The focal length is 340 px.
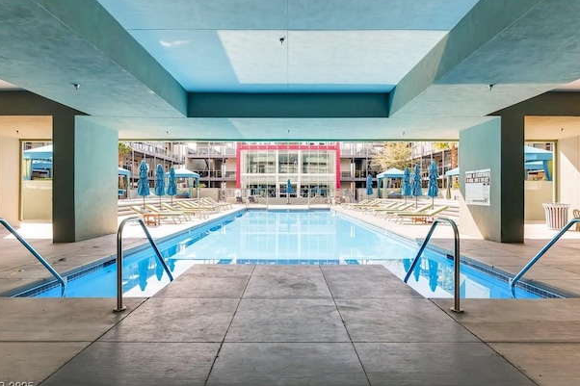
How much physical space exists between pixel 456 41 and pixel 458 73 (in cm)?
47

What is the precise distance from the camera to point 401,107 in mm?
7420

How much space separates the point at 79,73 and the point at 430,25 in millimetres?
5297

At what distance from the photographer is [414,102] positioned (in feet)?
22.5

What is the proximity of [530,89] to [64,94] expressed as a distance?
330 inches

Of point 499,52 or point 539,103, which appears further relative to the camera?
point 539,103

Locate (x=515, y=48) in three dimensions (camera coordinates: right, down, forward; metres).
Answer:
(2.80, -1.79, 4.21)

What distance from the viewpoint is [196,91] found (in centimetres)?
835

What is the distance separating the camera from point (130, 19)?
190 inches

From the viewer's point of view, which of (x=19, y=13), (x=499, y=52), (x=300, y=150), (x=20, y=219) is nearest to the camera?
(x=19, y=13)

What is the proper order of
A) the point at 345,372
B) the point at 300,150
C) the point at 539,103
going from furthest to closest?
the point at 300,150
the point at 539,103
the point at 345,372

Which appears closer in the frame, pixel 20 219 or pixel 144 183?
pixel 20 219

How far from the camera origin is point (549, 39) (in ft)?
13.0

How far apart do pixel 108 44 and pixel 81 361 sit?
398 centimetres

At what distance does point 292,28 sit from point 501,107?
496cm

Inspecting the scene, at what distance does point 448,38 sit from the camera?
5.13 meters

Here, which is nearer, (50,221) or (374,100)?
(374,100)

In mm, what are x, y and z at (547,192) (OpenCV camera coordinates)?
(10453, -40, 13795)

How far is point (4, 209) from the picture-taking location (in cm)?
1139

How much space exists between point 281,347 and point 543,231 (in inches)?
443

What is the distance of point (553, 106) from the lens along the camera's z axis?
8.26m

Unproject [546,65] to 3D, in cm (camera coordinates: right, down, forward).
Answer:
(362, -179, 480)

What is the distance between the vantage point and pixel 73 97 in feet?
21.3
